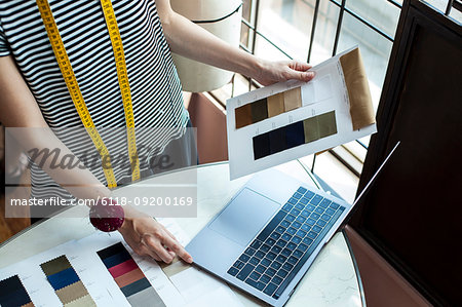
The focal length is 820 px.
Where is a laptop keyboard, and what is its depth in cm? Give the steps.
Position in the image: (286, 242)
Endpoints: (248, 283), (325, 198)
Size in the image = √((325 − 248)² + (283 − 198)²) = 115 px
True size ≈ 23.5 cm
Depth = focal length × true size ÷ size in the image = 820 × 23.5 ÷ 115 = 167.6 cm
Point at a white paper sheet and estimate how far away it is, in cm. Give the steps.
Position in the image: (310, 107)
Endpoints: (228, 152), (347, 92)
Size in the image = √((347 − 228)² + (152 − 92)²) = 133 px
True size ≈ 27.4 cm
Depth = focal length × true size ÷ size in the image = 820 × 27.4 ÷ 133 = 168.9 cm
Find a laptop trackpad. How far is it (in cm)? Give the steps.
Position in the image: (244, 217)
Endpoints: (218, 232), (270, 199)
Size in the image = √((270 − 218)² + (232 − 199)²) = 62 px
True size ≈ 13.1 cm
Depth = focal length × true size ÷ size in the image = 820 × 13.1 ÷ 62 = 173.3 cm
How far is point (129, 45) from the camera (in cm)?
167.3
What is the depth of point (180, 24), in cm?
185.1
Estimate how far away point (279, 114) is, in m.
1.695
